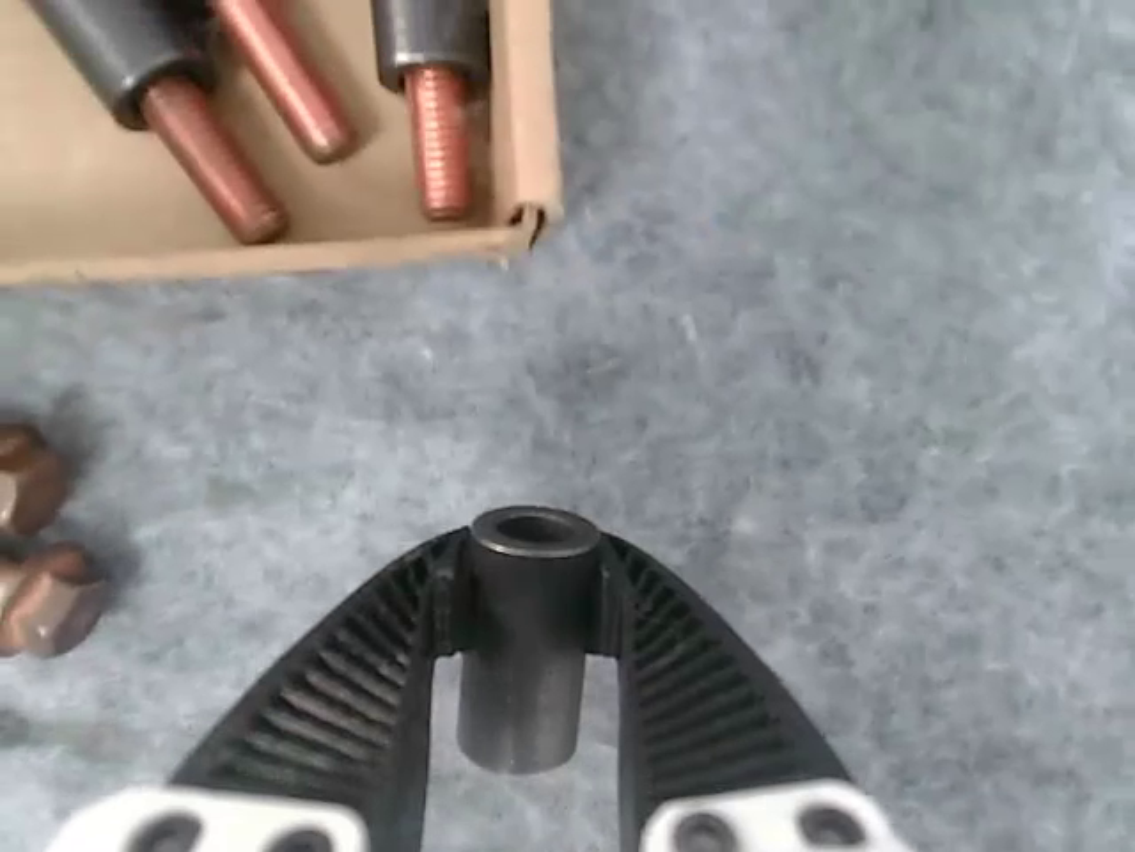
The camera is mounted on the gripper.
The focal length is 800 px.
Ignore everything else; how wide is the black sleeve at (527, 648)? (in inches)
0.7 inches

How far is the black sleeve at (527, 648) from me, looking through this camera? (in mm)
115 millimetres

